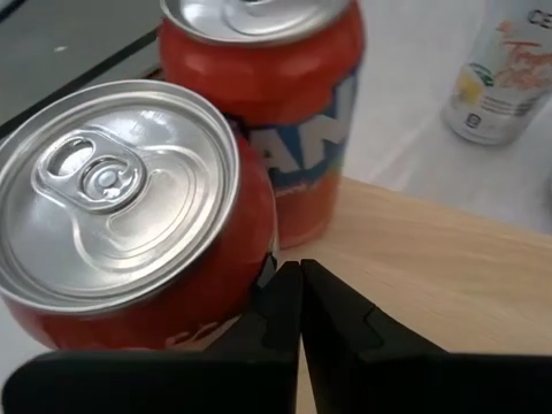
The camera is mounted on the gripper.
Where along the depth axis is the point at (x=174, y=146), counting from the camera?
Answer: 9.7 cm
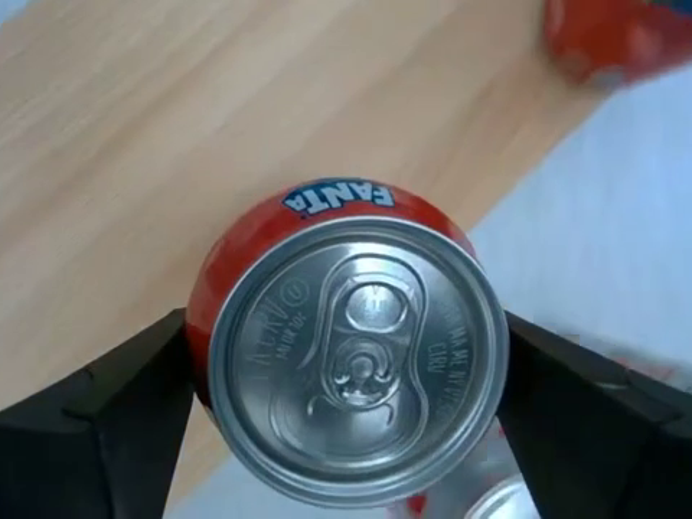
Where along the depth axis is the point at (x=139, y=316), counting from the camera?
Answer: 19.3 cm
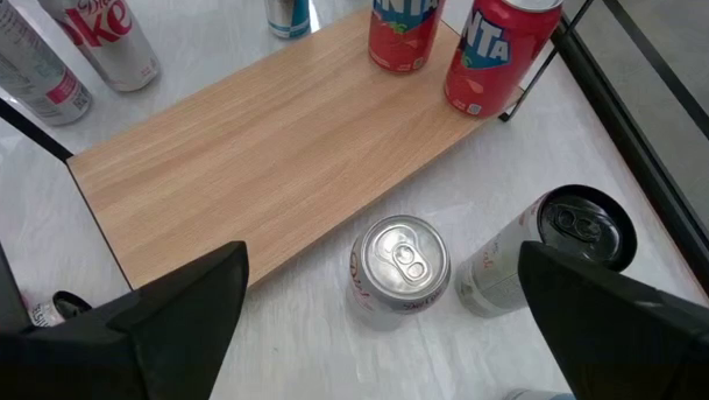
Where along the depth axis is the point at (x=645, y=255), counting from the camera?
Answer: 36.7 cm
